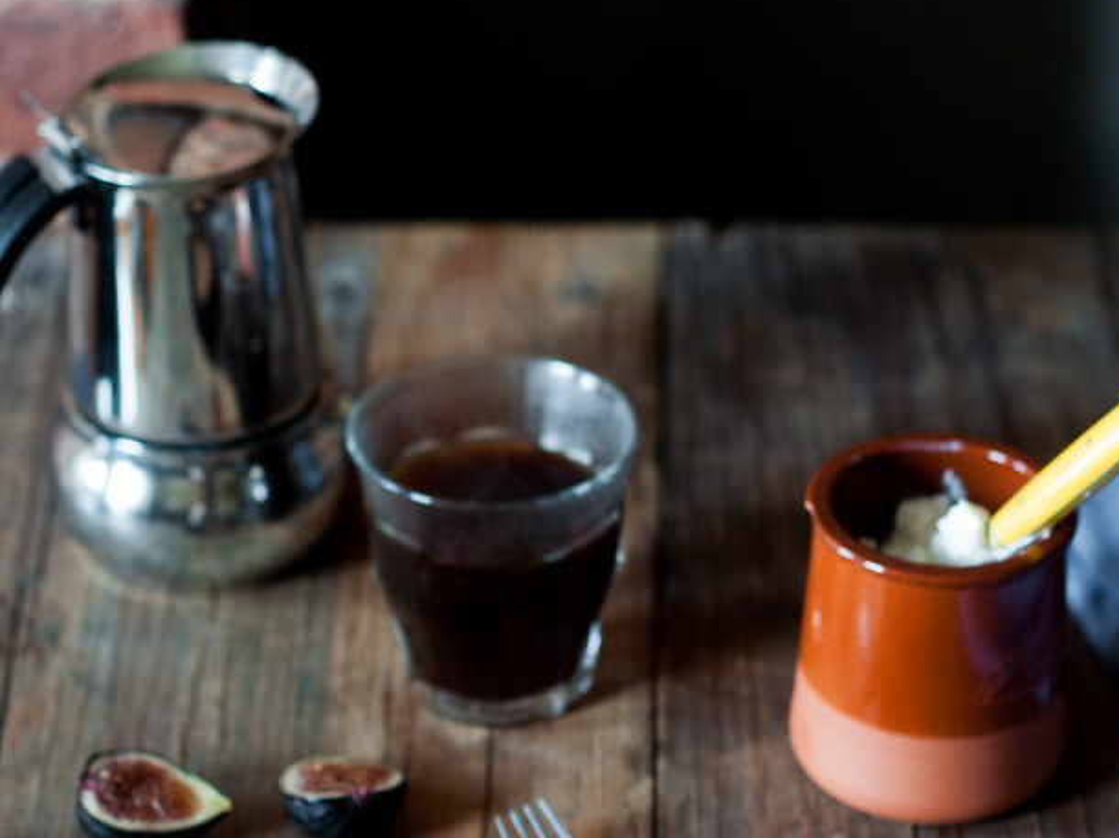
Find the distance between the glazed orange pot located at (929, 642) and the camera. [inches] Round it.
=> 29 in
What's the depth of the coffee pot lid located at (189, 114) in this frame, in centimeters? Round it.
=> 83 cm
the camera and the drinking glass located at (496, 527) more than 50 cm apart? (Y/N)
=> Y
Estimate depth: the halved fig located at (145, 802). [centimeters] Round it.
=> 76 cm
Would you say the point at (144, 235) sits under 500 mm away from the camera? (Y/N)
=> N
